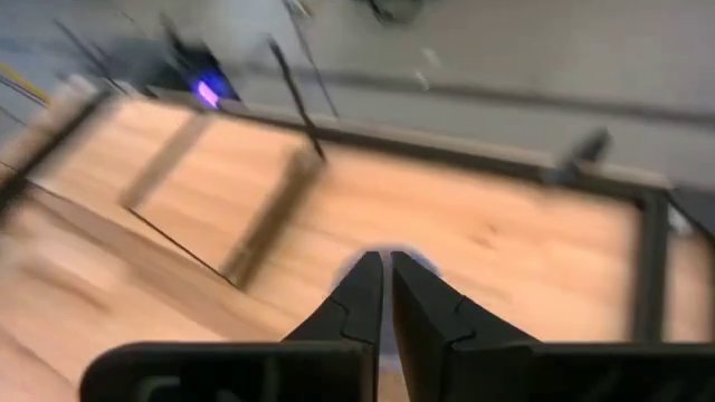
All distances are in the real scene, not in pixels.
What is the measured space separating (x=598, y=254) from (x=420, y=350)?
1.164ft

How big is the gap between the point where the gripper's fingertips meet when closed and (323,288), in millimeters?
294

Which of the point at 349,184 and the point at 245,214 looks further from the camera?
the point at 349,184

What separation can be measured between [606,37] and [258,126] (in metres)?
1.82

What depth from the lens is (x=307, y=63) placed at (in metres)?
2.04

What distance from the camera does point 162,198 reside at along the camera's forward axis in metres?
0.46

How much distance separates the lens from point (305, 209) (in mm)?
454

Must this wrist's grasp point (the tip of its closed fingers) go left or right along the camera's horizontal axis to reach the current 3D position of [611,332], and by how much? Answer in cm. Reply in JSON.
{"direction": "right", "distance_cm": 21.2}

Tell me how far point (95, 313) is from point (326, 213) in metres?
0.31

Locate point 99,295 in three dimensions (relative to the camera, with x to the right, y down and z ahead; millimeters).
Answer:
(-322, 115, 451)

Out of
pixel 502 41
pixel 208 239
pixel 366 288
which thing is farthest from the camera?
pixel 502 41

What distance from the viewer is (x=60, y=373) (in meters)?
0.40

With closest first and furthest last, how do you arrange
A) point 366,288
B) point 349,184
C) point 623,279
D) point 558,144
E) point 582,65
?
1. point 366,288
2. point 623,279
3. point 349,184
4. point 558,144
5. point 582,65

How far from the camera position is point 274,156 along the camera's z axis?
1.511ft

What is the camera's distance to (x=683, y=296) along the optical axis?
309 millimetres

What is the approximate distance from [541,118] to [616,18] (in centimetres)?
72.9

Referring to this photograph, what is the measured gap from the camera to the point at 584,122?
1412mm

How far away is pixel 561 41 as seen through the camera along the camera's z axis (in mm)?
1681

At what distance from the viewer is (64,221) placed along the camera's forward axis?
544 mm

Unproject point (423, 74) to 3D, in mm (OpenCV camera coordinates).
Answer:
(335, -635, 1769)

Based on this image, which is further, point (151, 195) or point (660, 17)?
point (660, 17)

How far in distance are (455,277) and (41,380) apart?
0.47 m

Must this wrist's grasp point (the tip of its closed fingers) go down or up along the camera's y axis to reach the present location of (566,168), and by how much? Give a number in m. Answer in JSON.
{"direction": "up", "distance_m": 0.058}

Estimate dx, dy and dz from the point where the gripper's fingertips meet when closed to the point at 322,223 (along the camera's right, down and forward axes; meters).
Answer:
(-0.051, 0.005, 0.328)

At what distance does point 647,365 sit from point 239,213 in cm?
41.6

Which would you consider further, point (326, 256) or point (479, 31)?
point (479, 31)

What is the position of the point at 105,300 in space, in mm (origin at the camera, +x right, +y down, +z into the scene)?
(-309, 120, 444)
